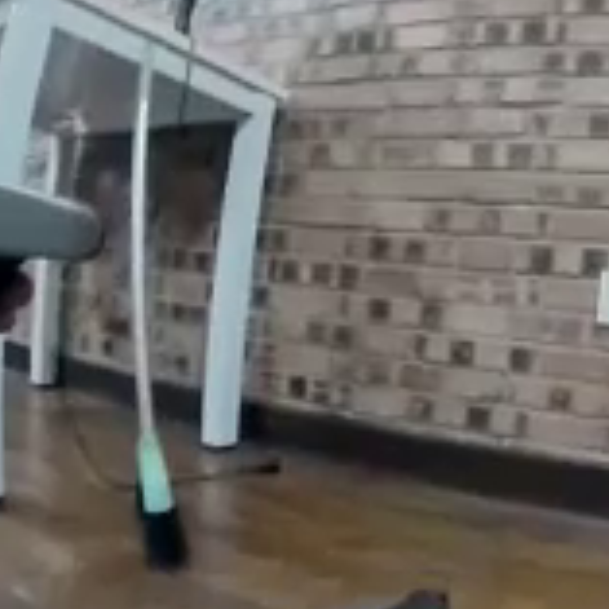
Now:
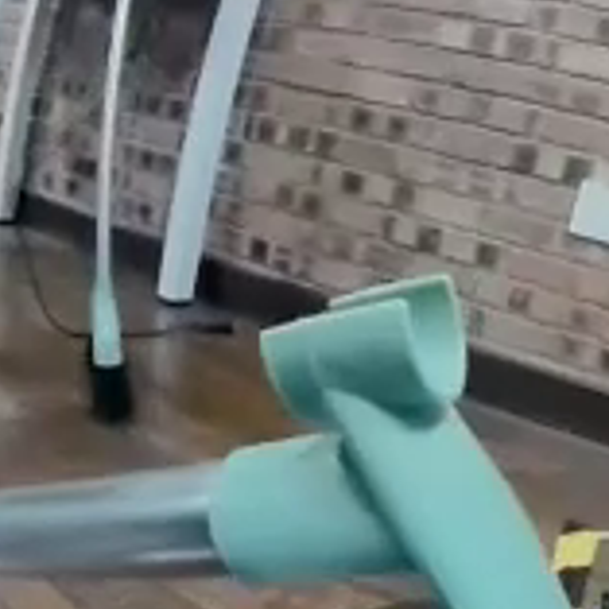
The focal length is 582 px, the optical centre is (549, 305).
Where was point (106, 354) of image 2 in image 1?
[156, 501]
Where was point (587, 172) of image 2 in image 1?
[605, 261]
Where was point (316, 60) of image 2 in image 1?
[328, 197]
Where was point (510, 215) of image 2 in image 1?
[537, 315]
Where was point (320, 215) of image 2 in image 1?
[353, 344]
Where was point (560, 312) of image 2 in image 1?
[603, 402]
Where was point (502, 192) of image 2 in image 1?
[526, 294]
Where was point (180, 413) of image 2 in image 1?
[236, 552]
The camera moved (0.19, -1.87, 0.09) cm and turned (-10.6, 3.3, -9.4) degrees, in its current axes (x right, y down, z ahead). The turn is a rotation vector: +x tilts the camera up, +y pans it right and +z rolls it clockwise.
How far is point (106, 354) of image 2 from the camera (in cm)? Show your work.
In image 1: (156, 501)
Lens distortion: too large to triangulate
Depth by eye ≈ 58.5 cm
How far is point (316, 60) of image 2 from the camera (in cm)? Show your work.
In image 1: (328, 197)
Lens distortion: too large to triangulate
Depth by eye ≈ 103.0 cm
